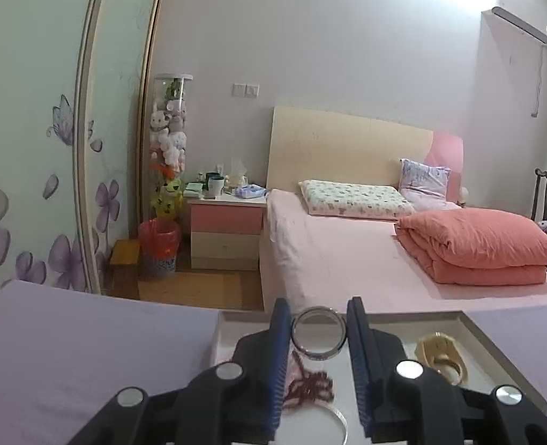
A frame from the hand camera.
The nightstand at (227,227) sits 1.9 m from the camera.
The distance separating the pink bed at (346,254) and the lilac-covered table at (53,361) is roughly 1.2 m.
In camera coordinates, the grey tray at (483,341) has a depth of 0.3 m.
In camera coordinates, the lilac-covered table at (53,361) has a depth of 0.3 m.
